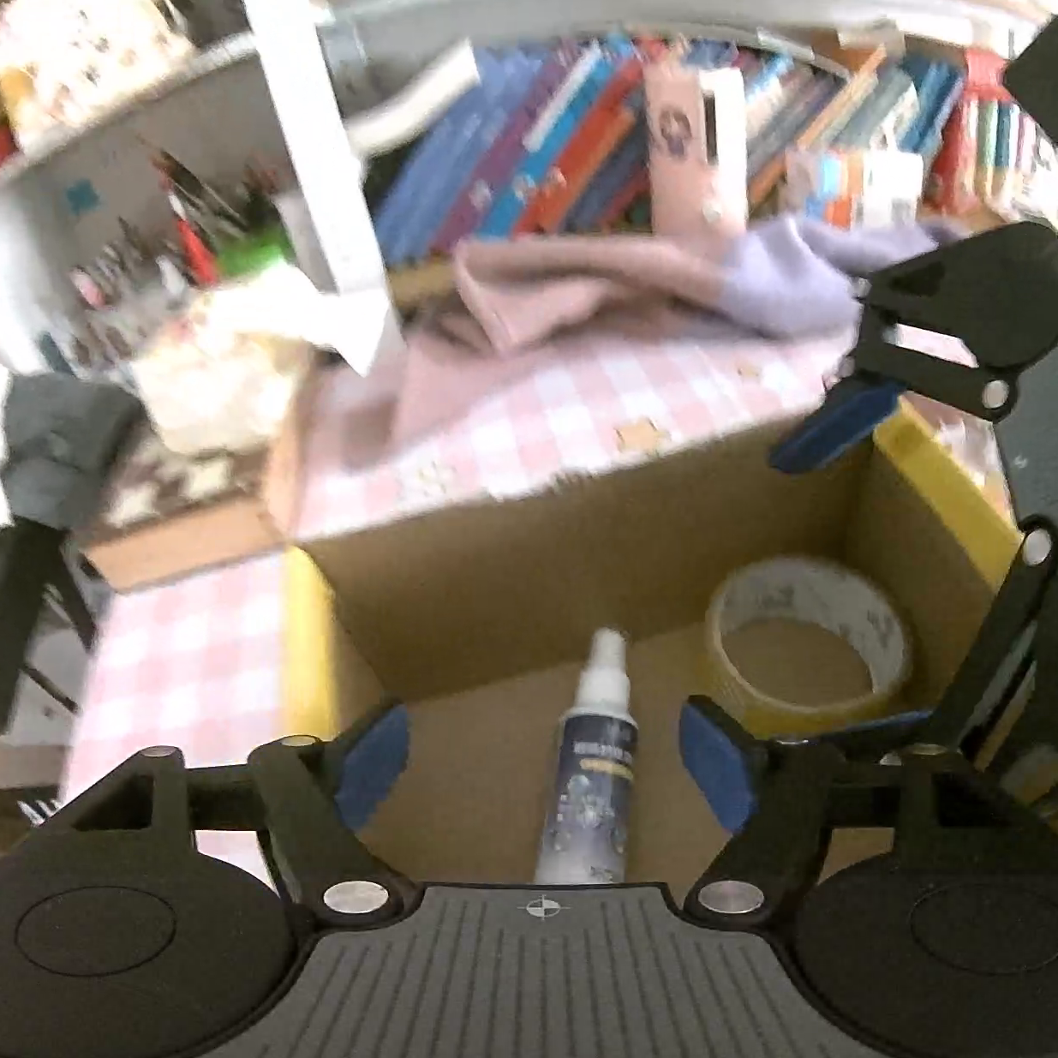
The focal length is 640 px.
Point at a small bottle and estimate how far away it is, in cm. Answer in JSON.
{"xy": [588, 820], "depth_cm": 21.8}
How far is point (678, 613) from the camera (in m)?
0.291
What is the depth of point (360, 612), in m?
0.242
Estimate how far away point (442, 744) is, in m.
0.282
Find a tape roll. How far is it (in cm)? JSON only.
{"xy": [789, 588], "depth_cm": 27.9}
